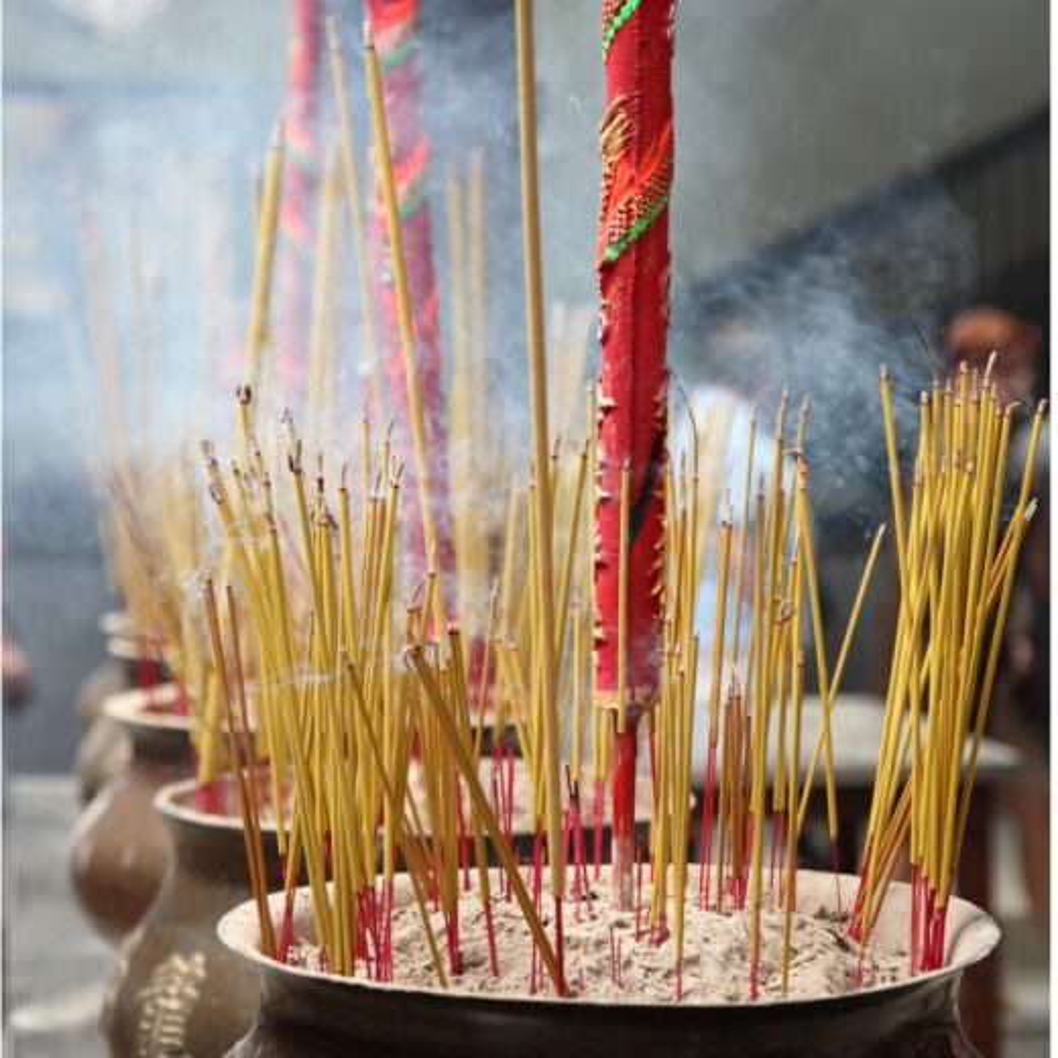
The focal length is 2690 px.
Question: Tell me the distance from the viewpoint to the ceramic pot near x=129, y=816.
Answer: 8.3 feet

